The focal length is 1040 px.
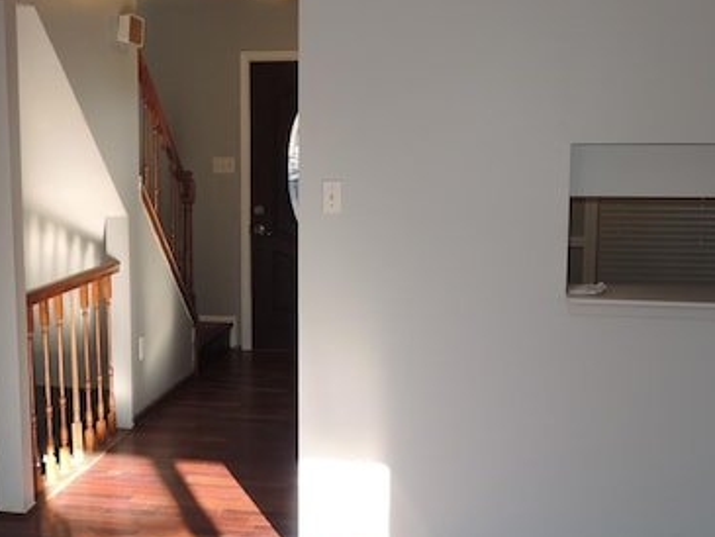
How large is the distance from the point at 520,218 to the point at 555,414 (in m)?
0.66

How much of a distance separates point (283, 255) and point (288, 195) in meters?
0.43

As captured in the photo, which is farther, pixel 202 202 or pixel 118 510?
pixel 202 202

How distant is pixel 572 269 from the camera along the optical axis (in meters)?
3.79

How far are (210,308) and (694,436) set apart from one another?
4.47 metres

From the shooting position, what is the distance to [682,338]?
3.42 m

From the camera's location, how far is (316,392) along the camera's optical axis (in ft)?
11.8

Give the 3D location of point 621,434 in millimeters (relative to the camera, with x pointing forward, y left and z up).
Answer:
(3473, -865, -544)

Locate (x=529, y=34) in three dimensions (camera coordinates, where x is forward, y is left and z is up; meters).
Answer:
(3.35, -0.54, 0.74)

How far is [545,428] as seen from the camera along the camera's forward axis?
3504mm

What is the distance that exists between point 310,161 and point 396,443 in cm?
101

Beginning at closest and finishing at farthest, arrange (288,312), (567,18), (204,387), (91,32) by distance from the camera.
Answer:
(567,18)
(91,32)
(204,387)
(288,312)

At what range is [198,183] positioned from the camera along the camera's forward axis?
7247 millimetres

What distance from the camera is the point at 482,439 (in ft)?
11.6

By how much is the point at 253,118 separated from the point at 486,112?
3.95 m

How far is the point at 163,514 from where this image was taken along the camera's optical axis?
4055 millimetres

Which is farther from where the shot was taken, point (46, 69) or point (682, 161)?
point (46, 69)

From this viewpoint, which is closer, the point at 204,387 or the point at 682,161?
the point at 682,161

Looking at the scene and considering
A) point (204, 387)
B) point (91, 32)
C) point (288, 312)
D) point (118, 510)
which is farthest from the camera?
point (288, 312)

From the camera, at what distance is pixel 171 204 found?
21.6 ft

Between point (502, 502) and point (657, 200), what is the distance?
1177mm

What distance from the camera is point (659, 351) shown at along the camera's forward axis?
3.43 m

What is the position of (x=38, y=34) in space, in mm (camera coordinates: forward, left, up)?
(4396, 1370, 1005)
